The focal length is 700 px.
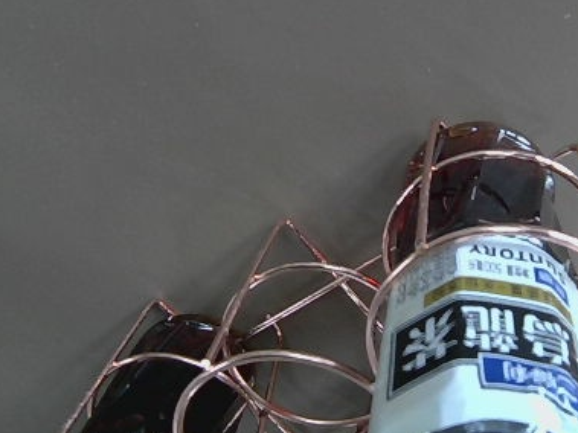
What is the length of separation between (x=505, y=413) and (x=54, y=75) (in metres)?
0.253

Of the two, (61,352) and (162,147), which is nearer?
(162,147)

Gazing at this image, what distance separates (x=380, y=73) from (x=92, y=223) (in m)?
0.160

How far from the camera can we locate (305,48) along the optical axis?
0.984 ft

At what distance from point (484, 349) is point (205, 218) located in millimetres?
207

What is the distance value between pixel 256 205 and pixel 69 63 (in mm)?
104

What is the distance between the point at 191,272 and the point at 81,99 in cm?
9.9

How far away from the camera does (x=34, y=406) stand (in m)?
0.423

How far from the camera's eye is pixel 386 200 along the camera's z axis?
0.329 metres

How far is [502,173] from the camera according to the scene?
0.253 metres

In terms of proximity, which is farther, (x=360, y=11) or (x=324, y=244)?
(x=324, y=244)

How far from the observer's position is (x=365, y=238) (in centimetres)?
34.1

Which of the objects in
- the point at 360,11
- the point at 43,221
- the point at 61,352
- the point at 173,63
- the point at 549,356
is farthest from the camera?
the point at 61,352

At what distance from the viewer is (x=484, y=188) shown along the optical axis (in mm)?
245

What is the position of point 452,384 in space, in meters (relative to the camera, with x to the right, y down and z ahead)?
(0.037, 0.038, 0.156)

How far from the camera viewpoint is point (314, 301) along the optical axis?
0.362 metres

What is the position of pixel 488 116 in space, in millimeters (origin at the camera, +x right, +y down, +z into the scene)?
(88, -44, 303)

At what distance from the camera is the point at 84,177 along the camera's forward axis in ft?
1.133

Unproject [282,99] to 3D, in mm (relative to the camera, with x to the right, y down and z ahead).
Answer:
(-3, -52, 313)

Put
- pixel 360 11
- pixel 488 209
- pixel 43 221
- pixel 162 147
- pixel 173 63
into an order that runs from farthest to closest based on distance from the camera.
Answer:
1. pixel 43 221
2. pixel 162 147
3. pixel 173 63
4. pixel 360 11
5. pixel 488 209

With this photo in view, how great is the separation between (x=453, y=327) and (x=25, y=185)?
24.9 cm

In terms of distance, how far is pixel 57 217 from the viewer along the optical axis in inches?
14.11

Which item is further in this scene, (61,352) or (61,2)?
(61,352)
